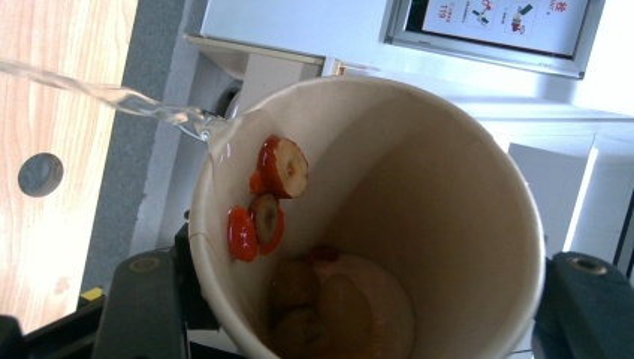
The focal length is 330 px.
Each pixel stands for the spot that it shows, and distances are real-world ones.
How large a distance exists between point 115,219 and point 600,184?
232.3 cm

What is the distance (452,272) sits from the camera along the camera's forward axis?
0.327 feet

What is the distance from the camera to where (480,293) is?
0.273 feet

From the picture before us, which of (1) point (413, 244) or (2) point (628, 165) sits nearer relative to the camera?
(1) point (413, 244)

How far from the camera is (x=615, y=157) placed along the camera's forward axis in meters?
1.622

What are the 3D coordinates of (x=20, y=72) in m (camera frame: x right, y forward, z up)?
(-0.283, 0.309, 0.102)

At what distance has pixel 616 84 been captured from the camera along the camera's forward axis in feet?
4.129

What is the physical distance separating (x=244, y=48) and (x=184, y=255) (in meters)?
1.552

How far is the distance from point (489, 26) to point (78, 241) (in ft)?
4.870

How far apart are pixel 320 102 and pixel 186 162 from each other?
1801mm

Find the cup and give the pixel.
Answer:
(269, 195)

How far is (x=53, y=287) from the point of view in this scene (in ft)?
1.320

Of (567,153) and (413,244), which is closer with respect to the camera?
(413,244)

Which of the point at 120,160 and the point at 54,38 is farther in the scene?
the point at 120,160

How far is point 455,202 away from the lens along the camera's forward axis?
98mm

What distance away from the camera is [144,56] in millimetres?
1285

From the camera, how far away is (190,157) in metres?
1.789

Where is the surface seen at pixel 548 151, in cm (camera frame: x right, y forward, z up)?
(121.2, 168.6, 14.4)
